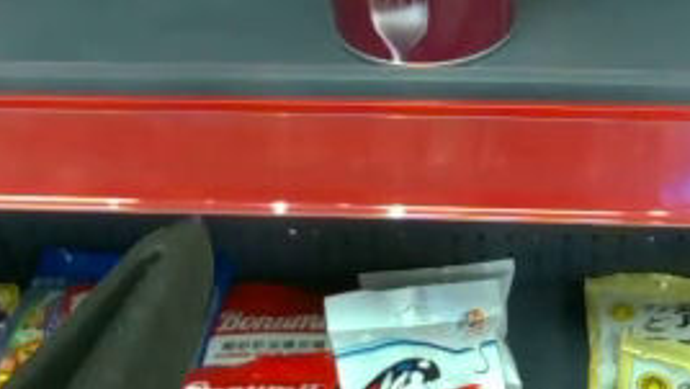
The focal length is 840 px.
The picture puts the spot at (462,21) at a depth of 269mm.
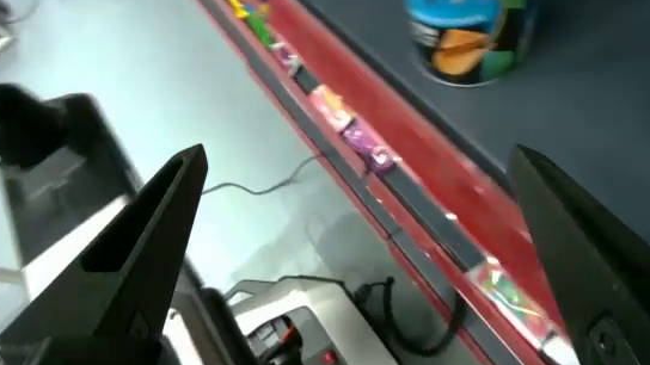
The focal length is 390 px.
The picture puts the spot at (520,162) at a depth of 116mm.
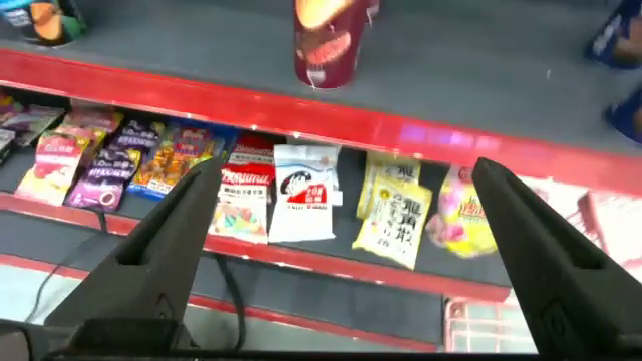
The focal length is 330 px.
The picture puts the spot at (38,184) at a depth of 720mm.
